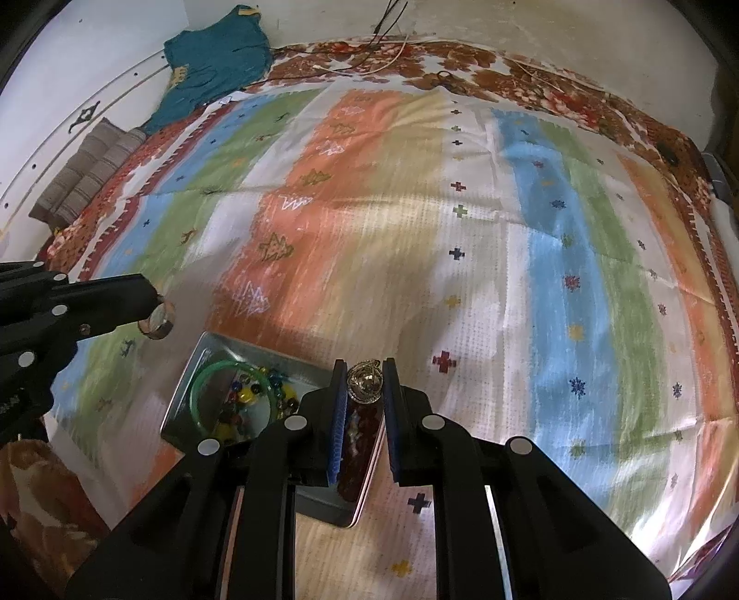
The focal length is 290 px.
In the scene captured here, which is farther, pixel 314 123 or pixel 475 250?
pixel 314 123

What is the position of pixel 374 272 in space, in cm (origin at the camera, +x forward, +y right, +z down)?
(27.2, 0.5, -2.9)

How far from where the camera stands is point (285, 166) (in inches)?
14.33

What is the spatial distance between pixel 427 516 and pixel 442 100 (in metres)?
0.622

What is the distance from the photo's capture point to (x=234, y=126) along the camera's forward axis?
45.8cm

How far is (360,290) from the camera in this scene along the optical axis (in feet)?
0.868

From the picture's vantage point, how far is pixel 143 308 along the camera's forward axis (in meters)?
0.093

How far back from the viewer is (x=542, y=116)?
0.454 m

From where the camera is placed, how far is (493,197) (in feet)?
1.031

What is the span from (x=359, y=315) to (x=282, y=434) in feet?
0.605

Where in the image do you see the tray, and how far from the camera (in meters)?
[199,365], 0.175 meters

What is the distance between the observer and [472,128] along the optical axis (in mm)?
399

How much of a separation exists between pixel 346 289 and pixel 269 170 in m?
0.237

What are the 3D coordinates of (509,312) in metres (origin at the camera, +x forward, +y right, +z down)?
(0.243, 0.131, 0.009)

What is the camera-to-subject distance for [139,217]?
0.348m

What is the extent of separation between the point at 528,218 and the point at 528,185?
0.075m

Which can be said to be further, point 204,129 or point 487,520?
point 204,129

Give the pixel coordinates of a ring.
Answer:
(156, 318)

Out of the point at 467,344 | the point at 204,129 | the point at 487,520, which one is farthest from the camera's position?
the point at 204,129

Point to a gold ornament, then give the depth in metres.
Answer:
[365, 381], 0.117 metres
